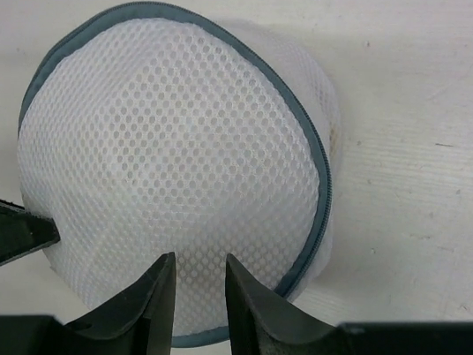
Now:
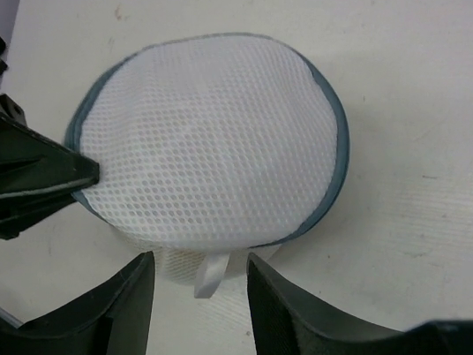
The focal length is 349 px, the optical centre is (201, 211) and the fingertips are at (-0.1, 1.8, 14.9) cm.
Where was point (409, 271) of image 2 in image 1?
[413, 256]
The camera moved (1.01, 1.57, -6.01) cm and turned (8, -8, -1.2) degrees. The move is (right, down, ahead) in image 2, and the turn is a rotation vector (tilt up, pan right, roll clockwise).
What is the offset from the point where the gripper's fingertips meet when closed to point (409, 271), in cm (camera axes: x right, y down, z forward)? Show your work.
Match in image 1: (413, 256)
Lens distortion: small
Without the rotation = (413, 256) rotated by (-8, 8, 1.2) degrees = (493, 320)
Shift in x = 493 - 409 = 84 px
Pixels from centre = 493 - 201 = 292 px
Depth = (focal length * move right - pixels from centre * move ahead) / shift = (349 * 1.01 - 292 * (-6.01)) / 84 = (352.49 - (-1754.92)) / 84 = 2107.41 / 84 = 25.1 cm
Right of the camera ~ 15.2 cm
Down from the camera ~ 4.4 cm
Offset = (right, down, depth) - fingertips = (15.2, 4.4, 25.1) - (-0.1, 1.8, 14.9) = (15.3, 2.6, 10.2) cm
Would the fingertips close on that exact spot? no
